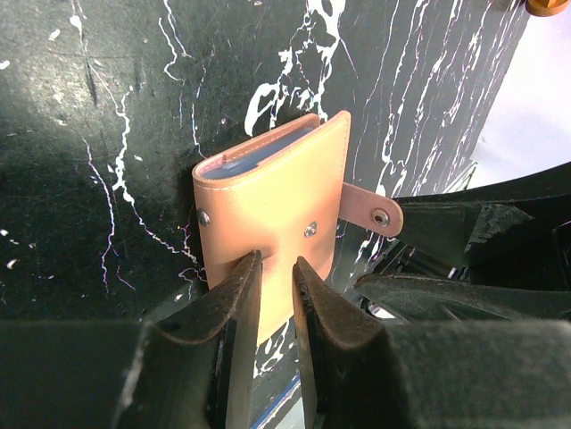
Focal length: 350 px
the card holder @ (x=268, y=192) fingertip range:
3.7 cm
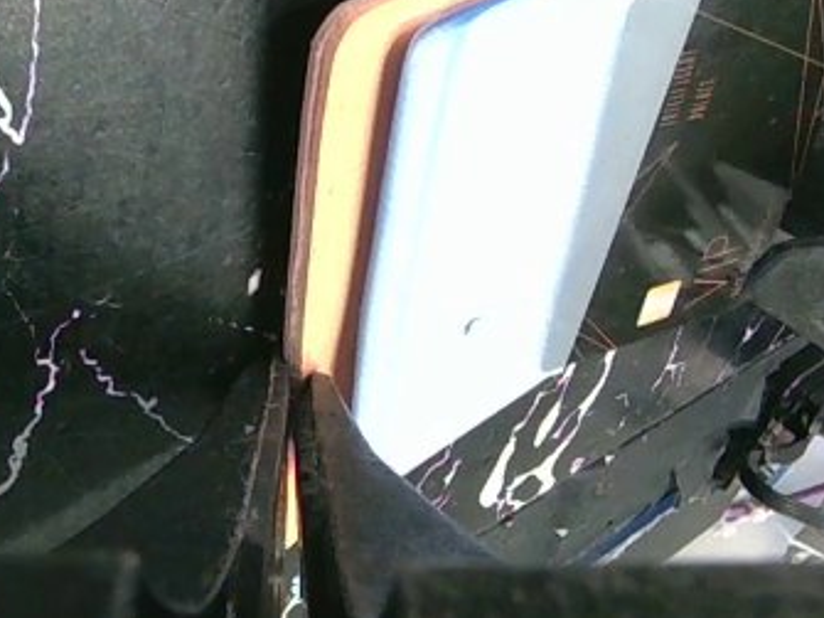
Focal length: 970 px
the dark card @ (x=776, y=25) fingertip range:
10.5 cm
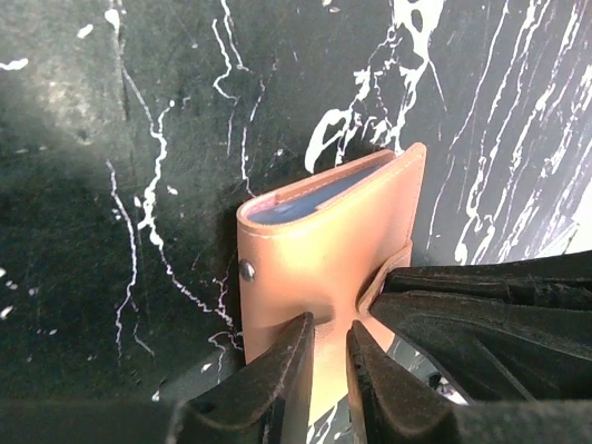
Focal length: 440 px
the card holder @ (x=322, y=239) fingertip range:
3.8 cm
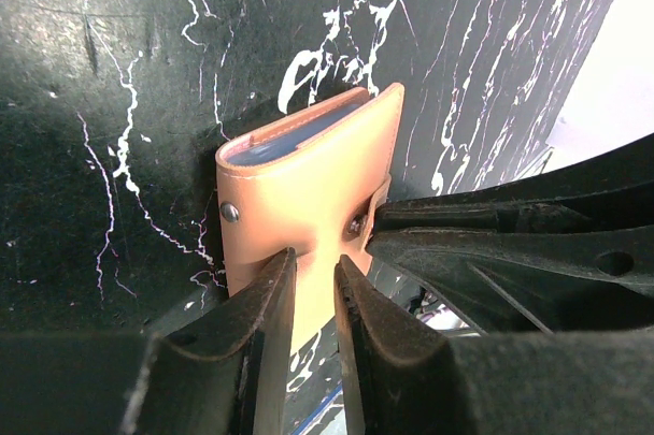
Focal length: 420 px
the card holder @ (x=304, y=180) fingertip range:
3.6 cm
